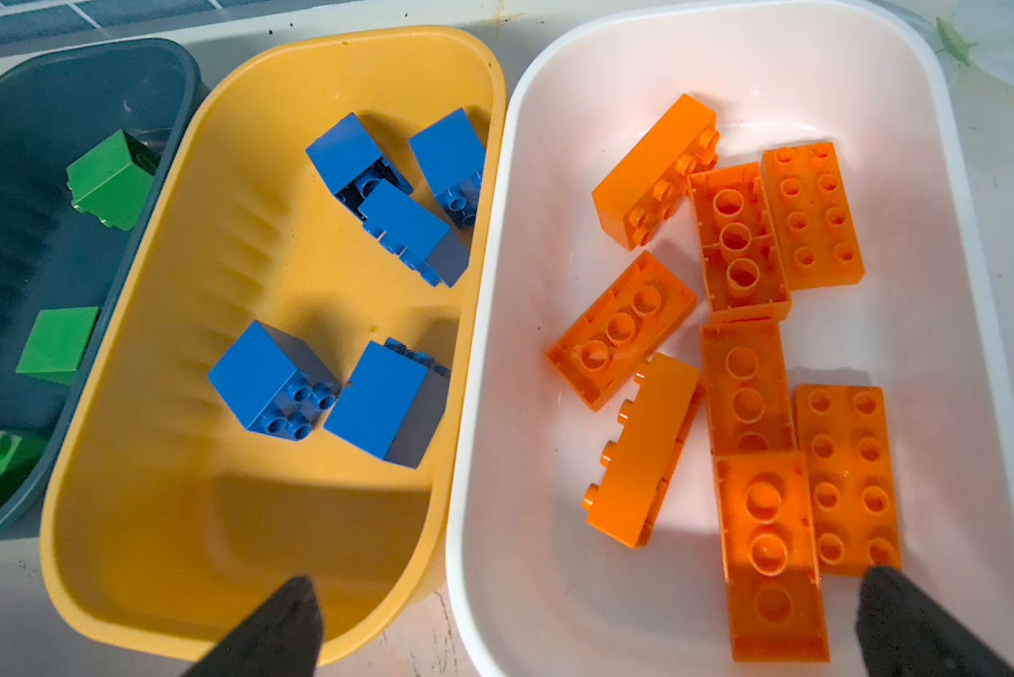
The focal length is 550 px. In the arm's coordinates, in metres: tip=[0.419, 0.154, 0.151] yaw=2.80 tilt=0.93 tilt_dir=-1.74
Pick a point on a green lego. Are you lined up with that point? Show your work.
Green lego: pixel (112, 171)
Going straight down, the gripper lands at: (653, 577)
Offset right in the picture ≈ -0.296 m
Offset up in the picture ≈ 0.198 m
Picture right, in the arm's axes = (cos(yaw), sin(yaw)) = (cos(2.80), sin(2.80)) = (-0.942, 0.335)
Picture up, in the arm's axes = (-sin(yaw), cos(yaw)) = (-0.335, -0.942)
Move = offset right × picture right + offset up × picture up = -0.296 × (-0.942, 0.335) + 0.198 × (-0.335, -0.942) = (0.213, -0.286) m
New position = tip + move = (0.419, 0.154) + (0.213, -0.286) = (0.632, -0.132) m
Distance to move = √(0.213² + (-0.286)²) = 0.357 m
Lined up (within 0.02 m)? 0.357 ≥ 0.02, so no
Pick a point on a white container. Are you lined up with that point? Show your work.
White container: pixel (594, 623)
Going straight down, the gripper lands at: (653, 577)
Offset right in the picture ≈ -0.024 m
Offset up in the picture ≈ -0.015 m
Picture right, in the arm's axes = (cos(yaw), sin(yaw)) = (cos(2.80), sin(2.80)) = (-0.942, 0.335)
Picture up, in the arm's axes = (-sin(yaw), cos(yaw)) = (-0.335, -0.942)
Move = offset right × picture right + offset up × picture up = -0.024 × (-0.942, 0.335) + (-0.015) × (-0.335, -0.942) = (0.028, 0.006) m
New position = tip + move = (0.419, 0.154) + (0.028, 0.006) = (0.447, 0.160) m
Distance to move = √(0.028² + 0.006²) = 0.029 m
Lined up (within 0.02 m)? 0.029 ≥ 0.02, so no
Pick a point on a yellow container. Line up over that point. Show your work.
Yellow container: pixel (193, 509)
Going straight down, the gripper lands at: (653, 577)
Offset right in the picture ≈ -0.210 m
Offset up in the picture ≈ 0.027 m
Picture right, in the arm's axes = (cos(yaw), sin(yaw)) = (cos(2.80), sin(2.80)) = (-0.942, 0.335)
Picture up, in the arm's axes = (-sin(yaw), cos(yaw)) = (-0.335, -0.942)
Move = offset right × picture right + offset up × picture up = -0.210 × (-0.942, 0.335) + 0.027 × (-0.335, -0.942) = (0.189, -0.096) m
New position = tip + move = (0.419, 0.154) + (0.189, -0.096) = (0.608, 0.058) m
Distance to move = √(0.189² + (-0.096)²) = 0.212 m
Lined up before the move (within 0.02 m)? 0.212 ≥ 0.02, so no
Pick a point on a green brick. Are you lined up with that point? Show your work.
Green brick: pixel (10, 455)
Going straight down, the gripper lands at: (653, 577)
Offset right in the picture ≈ -0.302 m
Offset up in the picture ≈ 0.051 m
Picture right, in the arm's axes = (cos(yaw), sin(yaw)) = (cos(2.80), sin(2.80)) = (-0.942, 0.335)
Picture up, in the arm's axes = (-sin(yaw), cos(yaw)) = (-0.335, -0.942)
Move = offset right × picture right + offset up × picture up = -0.302 × (-0.942, 0.335) + 0.051 × (-0.335, -0.942) = (0.267, -0.149) m
New position = tip + move = (0.419, 0.154) + (0.267, -0.149) = (0.686, 0.005) m
Distance to move = √(0.267² + (-0.149)²) = 0.306 m
Lined up (within 0.02 m)? 0.306 ≥ 0.02, so no
